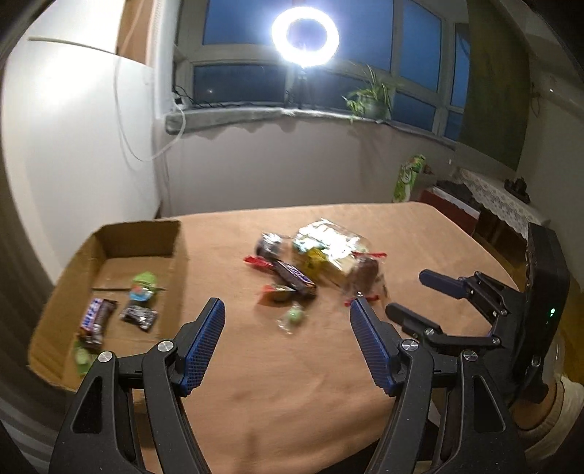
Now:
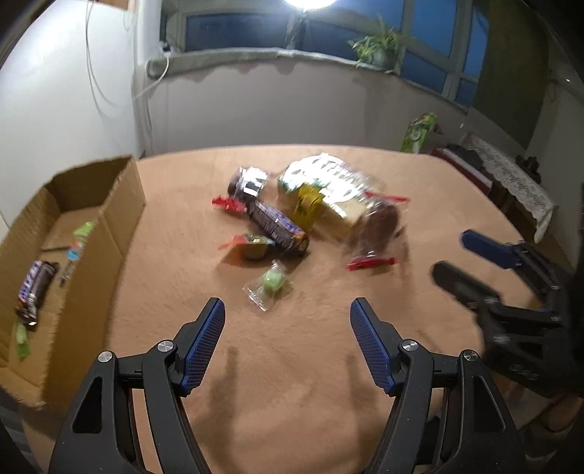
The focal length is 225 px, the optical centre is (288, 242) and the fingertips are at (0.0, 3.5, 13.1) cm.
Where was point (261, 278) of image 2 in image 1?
[286, 313]
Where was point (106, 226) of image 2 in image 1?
[172, 278]
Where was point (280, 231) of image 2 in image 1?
[297, 282]
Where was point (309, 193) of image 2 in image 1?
[316, 254]
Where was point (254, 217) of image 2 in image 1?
[278, 272]
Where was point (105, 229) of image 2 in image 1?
[171, 279]
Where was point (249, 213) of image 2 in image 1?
[273, 269]
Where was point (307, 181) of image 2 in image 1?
[314, 245]
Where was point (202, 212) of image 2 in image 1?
[236, 267]
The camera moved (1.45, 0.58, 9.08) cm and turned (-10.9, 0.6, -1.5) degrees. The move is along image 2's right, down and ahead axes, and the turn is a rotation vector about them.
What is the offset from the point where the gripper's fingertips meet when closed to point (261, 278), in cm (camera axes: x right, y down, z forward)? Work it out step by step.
Match in image 1: (286, 313)
Lens distortion: small
Without the rotation = (286, 313) rotated by (10.9, -0.6, 1.5) degrees = (283, 268)
Disparity in x = 283 - 261 = 22 px
Pixels from centre = 283 - 288 = -5 px
Depth = (focal length * move right - pixels from centre * move ahead) / disparity = (225 * 1.45 - (-5) * 9.08) / 22 = (326.25 - (-45.4)) / 22 = 371.65 / 22 = 16.9 cm
Right of the camera = (x - centre x) * depth / focal length = (261 - 288) * 16.9 / 225 = -2.0 cm
Down from the camera = (y - centre y) * depth / focal length = (278 - 242) * 16.9 / 225 = 2.7 cm
Offset = (right, down, depth) - fingertips = (-2.0, 2.7, 16.9) - (0.0, 3.5, 13.1) = (-2.0, -0.8, 3.8) cm
Is that point where the fingertips would close? no
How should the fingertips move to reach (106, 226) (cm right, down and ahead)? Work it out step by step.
Match in image 1: (172, 278)
Lens distortion: too large to triangulate
Estimated depth ≈ 13.6 cm
Right of the camera ≈ -14.6 cm
Down from the camera ≈ -1.3 cm
Offset = (right, down, depth) - fingertips = (-14.6, -1.3, 13.6) - (0.0, 3.5, 13.1) = (-14.6, -4.8, 0.5) cm
Is that point where the fingertips would close? no
